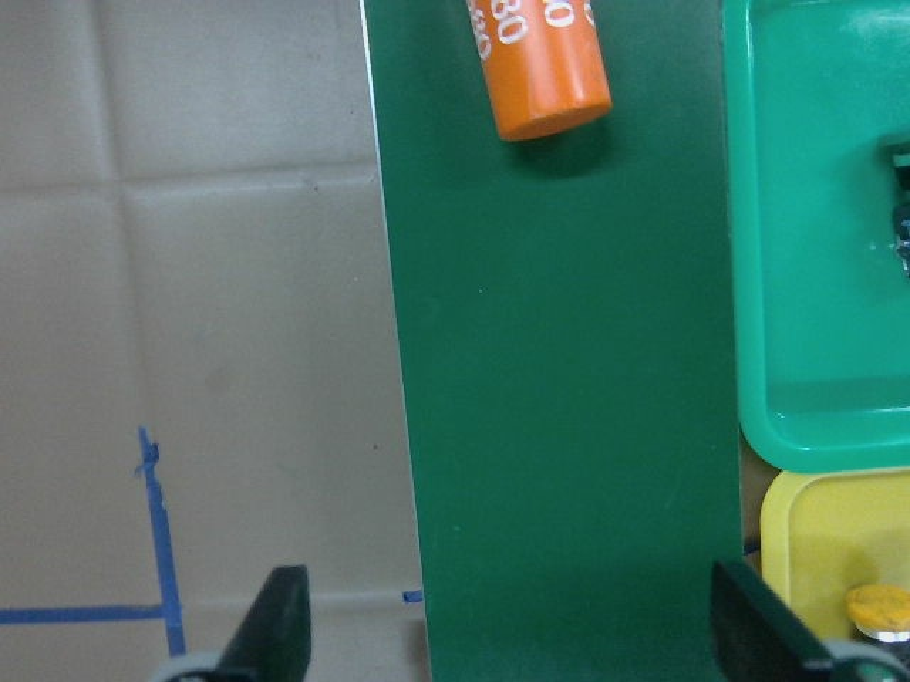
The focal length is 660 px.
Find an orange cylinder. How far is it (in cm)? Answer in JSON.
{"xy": [538, 49], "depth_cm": 24.5}
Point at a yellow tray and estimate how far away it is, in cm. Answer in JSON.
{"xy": [835, 529], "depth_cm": 36.9}
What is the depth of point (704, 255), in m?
0.284
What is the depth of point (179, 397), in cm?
37.1
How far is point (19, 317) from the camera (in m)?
0.369
